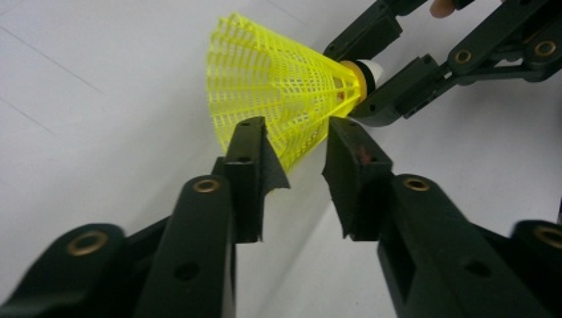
Do you think the point at column 145, row 107 or the point at column 102, row 219 is closer to the camera?
Answer: Comparing the point at column 145, row 107 with the point at column 102, row 219, the nearer to the camera is the point at column 102, row 219.
Do you think the point at column 379, row 293 or the point at column 163, row 39 is closer to the camera?
Answer: Comparing the point at column 379, row 293 with the point at column 163, row 39, the nearer to the camera is the point at column 379, row 293.
Do you think the point at column 211, row 199 or the point at column 146, row 29 is closer to the camera?
Answer: Comparing the point at column 211, row 199 with the point at column 146, row 29, the nearer to the camera is the point at column 211, row 199.
